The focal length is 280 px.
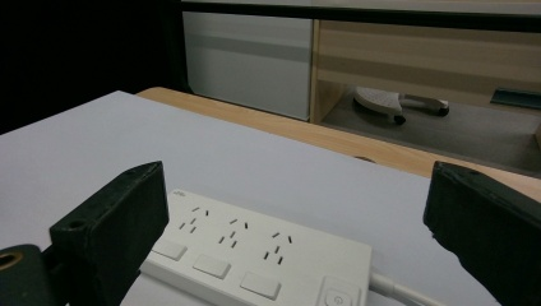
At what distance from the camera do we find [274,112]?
173.9 cm

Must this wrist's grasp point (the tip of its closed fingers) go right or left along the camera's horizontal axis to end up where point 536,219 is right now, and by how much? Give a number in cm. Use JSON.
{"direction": "right", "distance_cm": 5.0}

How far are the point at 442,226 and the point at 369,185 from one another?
0.879ft

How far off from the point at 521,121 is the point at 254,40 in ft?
5.740

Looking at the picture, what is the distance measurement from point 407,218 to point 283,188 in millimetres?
141

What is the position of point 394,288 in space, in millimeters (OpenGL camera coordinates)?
(102, -111, -225)

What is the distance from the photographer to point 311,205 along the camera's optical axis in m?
0.316

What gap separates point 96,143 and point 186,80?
1186mm

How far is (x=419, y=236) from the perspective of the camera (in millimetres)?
277

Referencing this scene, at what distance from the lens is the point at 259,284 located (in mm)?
212

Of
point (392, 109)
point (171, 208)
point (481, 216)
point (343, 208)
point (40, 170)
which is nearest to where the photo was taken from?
point (481, 216)

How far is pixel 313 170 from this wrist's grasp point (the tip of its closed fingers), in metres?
0.264

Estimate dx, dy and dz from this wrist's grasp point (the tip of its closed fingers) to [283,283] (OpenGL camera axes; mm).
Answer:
(2, -94, -100)

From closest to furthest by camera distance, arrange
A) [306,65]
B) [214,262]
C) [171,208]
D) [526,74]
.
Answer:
[214,262]
[171,208]
[526,74]
[306,65]

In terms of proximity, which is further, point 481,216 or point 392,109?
point 392,109

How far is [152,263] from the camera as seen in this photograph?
0.234 meters

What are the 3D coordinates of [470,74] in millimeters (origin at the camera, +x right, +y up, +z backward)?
(884, 346, -1216)

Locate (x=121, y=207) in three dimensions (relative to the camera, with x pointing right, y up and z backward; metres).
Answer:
(-0.037, -0.014, -0.069)

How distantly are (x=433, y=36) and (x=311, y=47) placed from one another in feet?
1.809

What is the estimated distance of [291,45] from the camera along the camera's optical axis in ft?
4.862

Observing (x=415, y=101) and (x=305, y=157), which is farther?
(x=415, y=101)

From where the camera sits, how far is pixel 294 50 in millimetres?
1492

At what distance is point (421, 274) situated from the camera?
24.3cm

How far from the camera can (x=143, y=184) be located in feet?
0.260

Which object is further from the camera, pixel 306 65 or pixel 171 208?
pixel 306 65

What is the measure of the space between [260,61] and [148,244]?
1.631 m

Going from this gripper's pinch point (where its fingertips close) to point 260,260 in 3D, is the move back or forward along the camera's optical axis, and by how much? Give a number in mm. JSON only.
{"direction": "forward", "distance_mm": 118}
